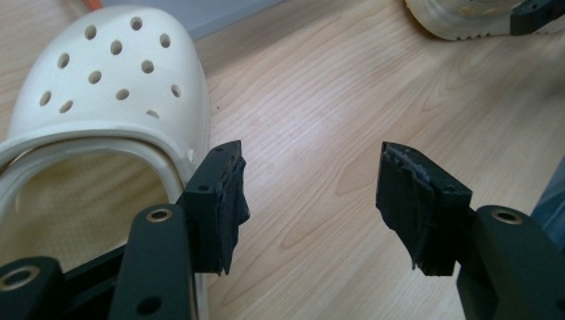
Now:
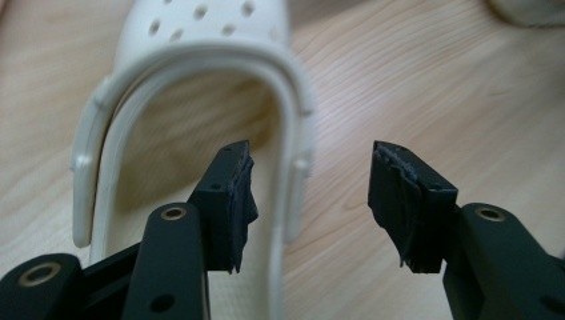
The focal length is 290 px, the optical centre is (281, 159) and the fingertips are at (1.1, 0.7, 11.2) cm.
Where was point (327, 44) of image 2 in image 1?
[255, 80]
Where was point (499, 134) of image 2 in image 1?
[435, 147]
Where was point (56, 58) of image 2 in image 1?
out of view
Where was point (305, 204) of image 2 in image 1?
[240, 249]
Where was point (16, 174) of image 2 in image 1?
out of view
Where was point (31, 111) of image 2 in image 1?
out of view
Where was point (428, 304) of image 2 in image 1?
out of view
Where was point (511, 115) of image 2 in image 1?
[445, 127]
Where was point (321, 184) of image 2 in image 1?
[256, 226]
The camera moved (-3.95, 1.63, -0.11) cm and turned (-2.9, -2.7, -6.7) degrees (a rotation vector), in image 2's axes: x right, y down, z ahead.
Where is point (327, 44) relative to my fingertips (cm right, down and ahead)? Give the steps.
In image 1: (255, 80)
Lens distortion: small
Without the rotation = (255, 80) rotated by (2.9, 2.7, 6.7) degrees = (279, 62)
Parallax in x = 279 − 327 = -48 px
Pixels from centre = 279 − 281 = -2 px
Depth = (focal length × move right − pixels from centre × move ahead) ÷ parallax = (290 × (-3.95) − (-2) × (-0.11)) ÷ (-48) = (-1145.5 − 0.22) ÷ (-48) = -1145.72 ÷ (-48) = 23.9 cm
Right of the camera = (x − centre x) × depth ÷ focal length = (327 − 281) × 23.9 ÷ 290 = 3.8 cm
Down from the camera = (y − centre y) × depth ÷ focal length = (44 − 159) × 23.9 ÷ 290 = -9.5 cm
Offset = (right, down, depth) − fingertips = (3.8, -9.5, 23.9) − (1.1, 0.7, 11.2) = (2.7, -10.2, 12.7) cm
Between the fingers? no
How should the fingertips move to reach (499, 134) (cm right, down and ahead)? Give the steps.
In image 1: (435, 147)
Lens distortion: small
Without the rotation = (435, 147) rotated by (2.9, 2.7, 6.7) degrees = (454, 151)
Parallax in x = 454 − 499 = -45 px
Pixels from centre = 454 − 281 = 173 px
Depth = (focal length × move right − pixels from centre × move ahead) ÷ parallax = (290 × (-3.95) − 173 × (-0.11)) ÷ (-45) = (-1145.5 − (-19.03)) ÷ (-45) = -1126.47 ÷ (-45) = 25.0 cm
Right of the camera ≈ 19.0 cm
Down from the camera ≈ -2.2 cm
Offset = (right, down, depth) − fingertips = (19.0, -2.2, 25.0) − (1.1, 0.7, 11.2) = (17.9, -2.9, 13.8) cm
Between the fingers? no
